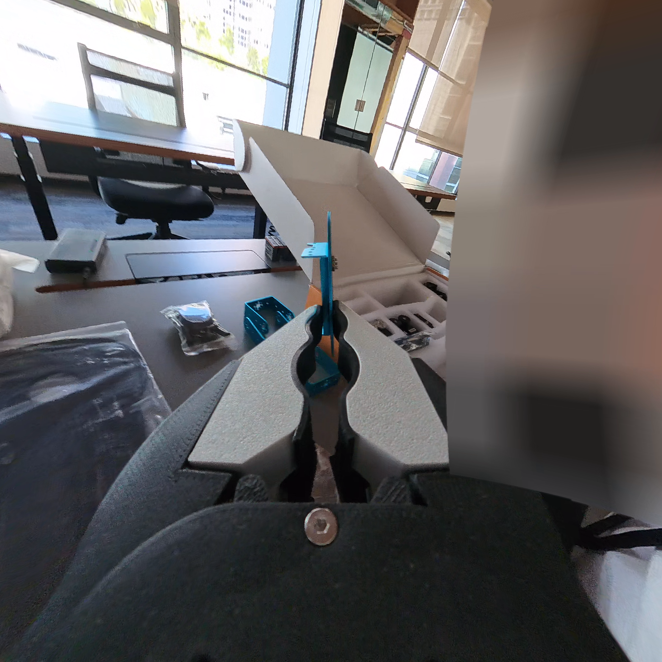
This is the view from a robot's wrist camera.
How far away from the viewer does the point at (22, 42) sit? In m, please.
about 1.997 metres
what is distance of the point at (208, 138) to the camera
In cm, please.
about 150.0 centimetres
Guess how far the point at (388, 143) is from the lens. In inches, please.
about 177.0 inches
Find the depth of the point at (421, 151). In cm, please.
about 491.9 centimetres
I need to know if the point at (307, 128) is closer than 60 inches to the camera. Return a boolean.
false
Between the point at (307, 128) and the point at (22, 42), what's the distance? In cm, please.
about 226.9 centimetres
